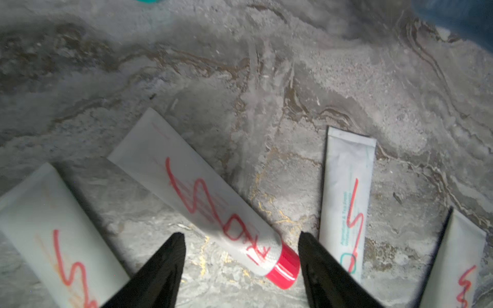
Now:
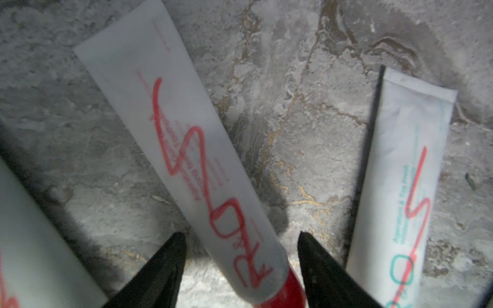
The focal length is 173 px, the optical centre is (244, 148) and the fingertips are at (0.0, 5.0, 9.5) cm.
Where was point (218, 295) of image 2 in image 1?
[226, 296]
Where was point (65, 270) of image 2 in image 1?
[122, 282]
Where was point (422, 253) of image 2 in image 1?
[361, 251]
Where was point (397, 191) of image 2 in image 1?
[341, 209]
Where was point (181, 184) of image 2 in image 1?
[201, 216]
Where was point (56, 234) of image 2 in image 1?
[113, 256]
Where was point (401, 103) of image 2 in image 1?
[340, 150]
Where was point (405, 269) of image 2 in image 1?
[350, 263]
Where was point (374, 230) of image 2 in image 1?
[328, 237]
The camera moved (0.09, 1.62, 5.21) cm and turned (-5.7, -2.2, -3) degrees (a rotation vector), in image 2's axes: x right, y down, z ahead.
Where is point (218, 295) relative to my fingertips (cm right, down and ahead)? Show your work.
In image 1: (226, 296)
Lens distortion: small, but non-square pixels can throw off triangulation
Estimated depth ≈ 10.7 cm
Right of the camera ≈ -1.6 cm
Down from the camera ≈ 8.5 cm
Offset = (right, down, depth) - fingertips = (-1.6, 8.5, 10.7) - (0.0, 5.0, 9.5) = (-1.6, 3.5, 1.2) cm
Between the fingers? no
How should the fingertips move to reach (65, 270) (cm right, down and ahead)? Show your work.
In image 1: (122, 282)
Lens distortion: small
Without the rotation = (122, 282) rotated by (5.7, 2.2, 3) degrees = (133, 248)
Parallax in x = 133 - 65 = 68 px
Pixels from centre = 133 - 244 = -111 px
Depth = (focal length * move right - pixels from centre * move ahead) / parallax = (173 * 0.09 - (-111) * 5.21) / 68 = (15.57 - (-578.31)) / 68 = 593.88 / 68 = 8.7 cm
Right of the camera ≈ -9.1 cm
Down from the camera ≈ 5.8 cm
Offset = (right, down, depth) - fingertips = (-9.1, 5.8, 8.7) - (0.0, 5.0, 9.5) = (-9.1, 0.8, -0.8) cm
Between the fingers? no
